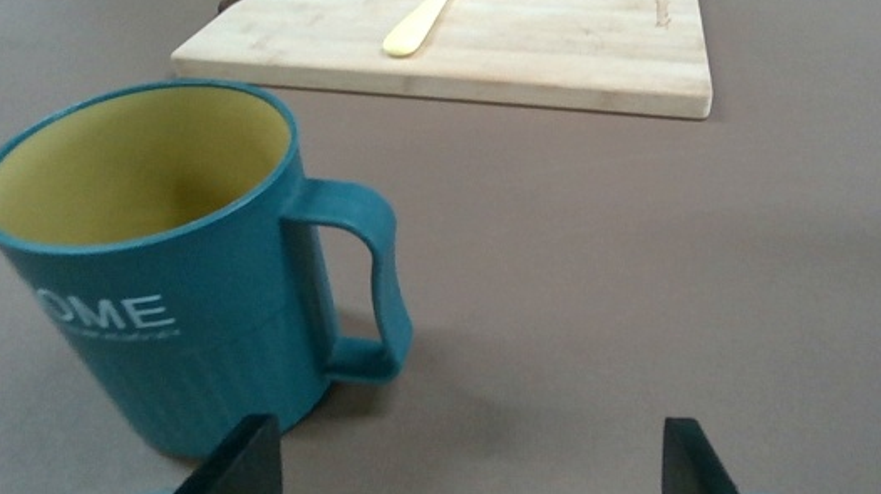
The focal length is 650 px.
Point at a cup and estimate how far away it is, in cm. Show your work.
Pixel: (156, 211)
Edges: (95, 99), (322, 396)
Span in the image = sqrt((322 - 95)**2 + (396 - 99)**2) = 374 px
True span ~ 11.9 cm
Distance = focal length * true span / span in the image = 650 * 11.9 / 374 = 20.7 cm
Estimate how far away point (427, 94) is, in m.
0.386
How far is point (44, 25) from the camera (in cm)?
47.5
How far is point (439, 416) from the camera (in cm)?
22.3
